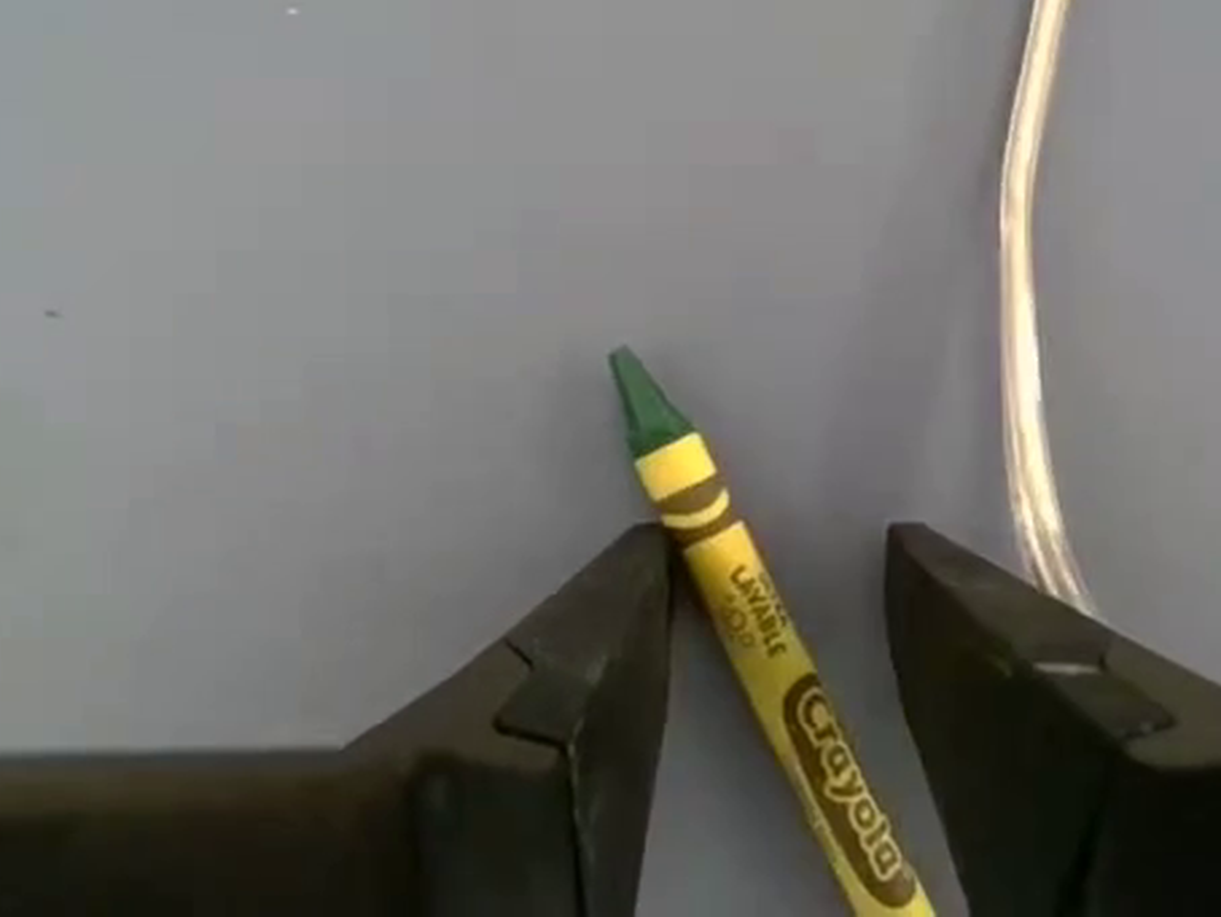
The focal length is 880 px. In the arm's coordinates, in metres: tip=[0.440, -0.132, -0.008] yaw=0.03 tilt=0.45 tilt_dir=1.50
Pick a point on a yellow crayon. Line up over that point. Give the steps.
Yellow crayon: at (673, 458)
Going straight down, the gripper lands at: (771, 578)
Error right in the picture ≈ -0.013 m
Error up in the picture ≈ 0.014 m
Picture right, in the arm's axes = (cos(yaw), sin(yaw)) = (cos(0.03), sin(0.03)) = (1.000, 0.030)
Picture up, in the arm's axes = (-sin(yaw), cos(yaw)) = (-0.030, 1.000)
Move = error right × picture right + error up × picture up = -0.013 × (1.000, 0.030) + 0.014 × (-0.030, 1.000) = (-0.013, 0.014) m
New position = tip + move = (0.440, -0.132) + (-0.013, 0.014) = (0.427, -0.118) m
Distance to move = √((-0.013)² + 0.014²) = 0.019 m
Lined up already (within 0.02 m)? 0.019 < 0.02, so yes
